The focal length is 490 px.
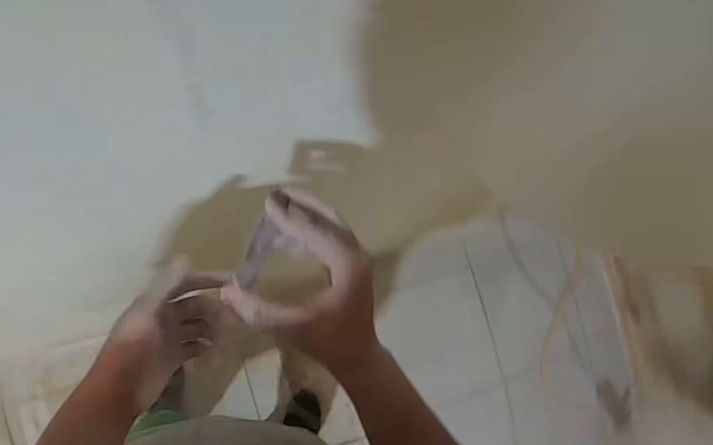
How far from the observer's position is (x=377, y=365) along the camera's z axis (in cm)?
38.4

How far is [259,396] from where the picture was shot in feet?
4.358

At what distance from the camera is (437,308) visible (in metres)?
1.601

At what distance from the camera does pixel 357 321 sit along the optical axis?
0.381 m
